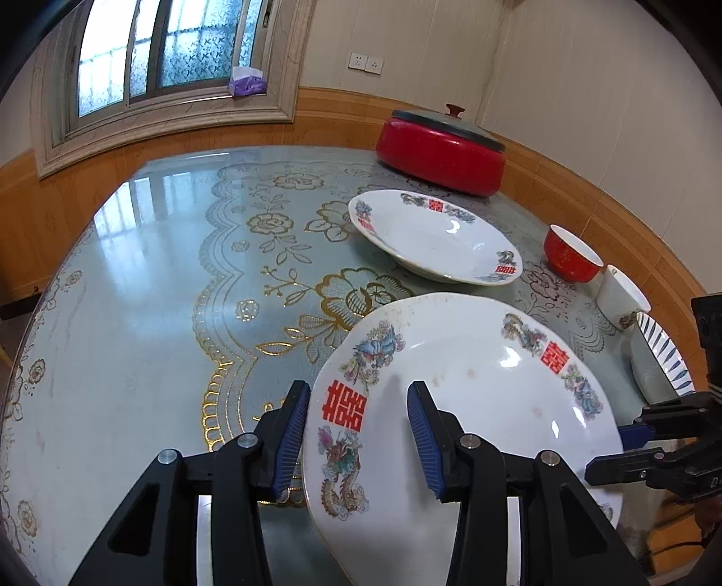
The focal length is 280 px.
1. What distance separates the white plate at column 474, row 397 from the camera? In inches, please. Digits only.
6
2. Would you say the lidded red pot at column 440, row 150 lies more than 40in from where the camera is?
no
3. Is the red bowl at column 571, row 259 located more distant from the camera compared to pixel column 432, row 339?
yes
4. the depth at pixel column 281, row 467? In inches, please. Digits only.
3
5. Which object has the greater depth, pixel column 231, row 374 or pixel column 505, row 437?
pixel column 231, row 374
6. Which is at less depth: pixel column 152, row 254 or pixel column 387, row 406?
pixel column 387, row 406
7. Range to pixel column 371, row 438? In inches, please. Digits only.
5
